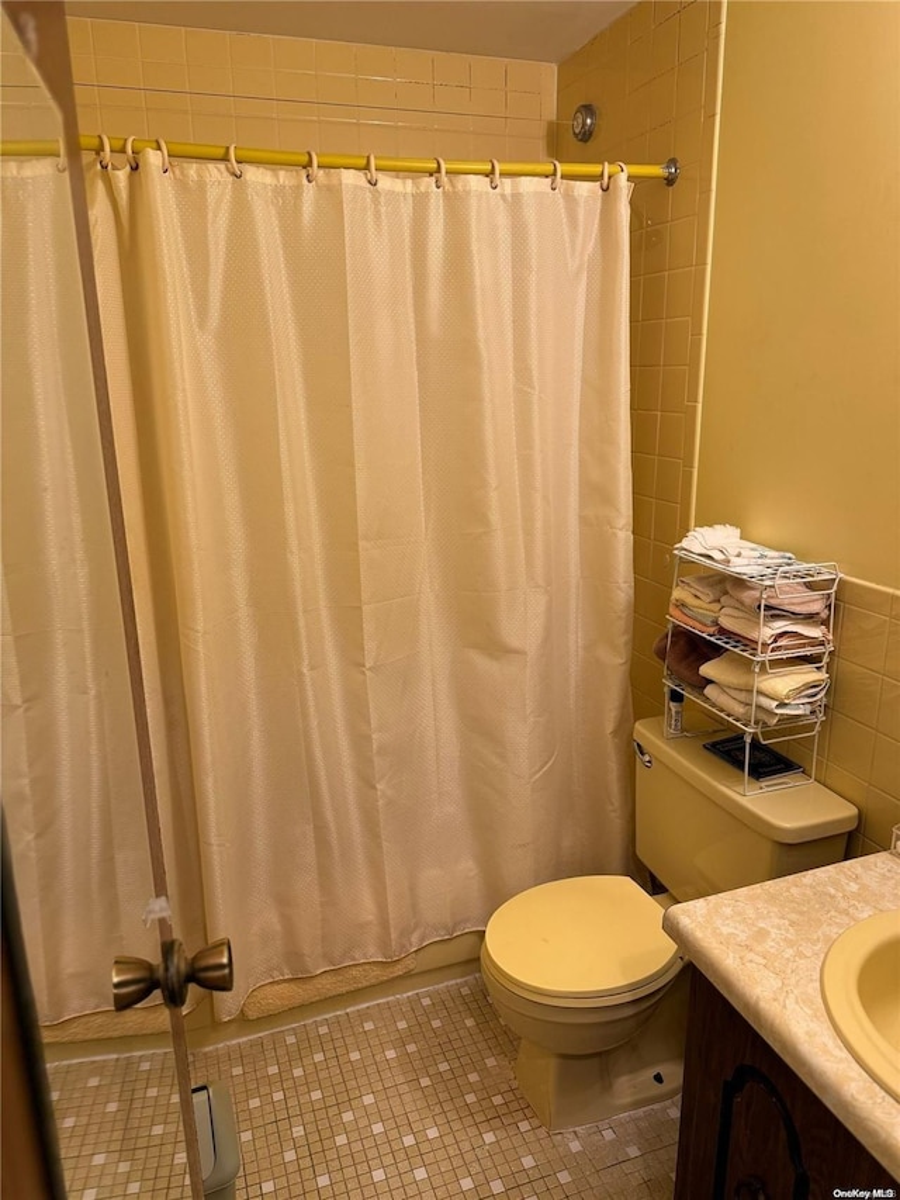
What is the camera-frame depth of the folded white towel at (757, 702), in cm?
153.0
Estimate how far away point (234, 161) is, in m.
1.604
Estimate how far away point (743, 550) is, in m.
1.683
